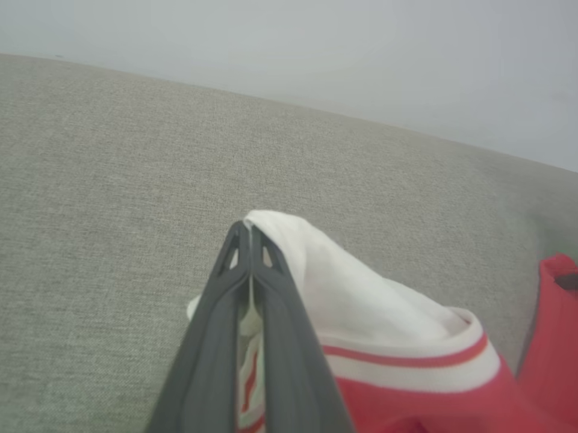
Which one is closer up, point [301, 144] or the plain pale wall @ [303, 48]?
In the depth comparison of point [301, 144] and the plain pale wall @ [303, 48], the closer one is point [301, 144].
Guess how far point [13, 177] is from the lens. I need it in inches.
The distance from the camera to point [13, 177] is 6.8 in.
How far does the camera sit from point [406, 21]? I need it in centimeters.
Point [406, 21] lies at roughly 46.5 cm from the camera.
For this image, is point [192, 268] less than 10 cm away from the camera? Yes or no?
no
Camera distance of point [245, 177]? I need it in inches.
From the lens, point [245, 177] is about 9.2 in away.
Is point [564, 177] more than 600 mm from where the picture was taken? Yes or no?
no
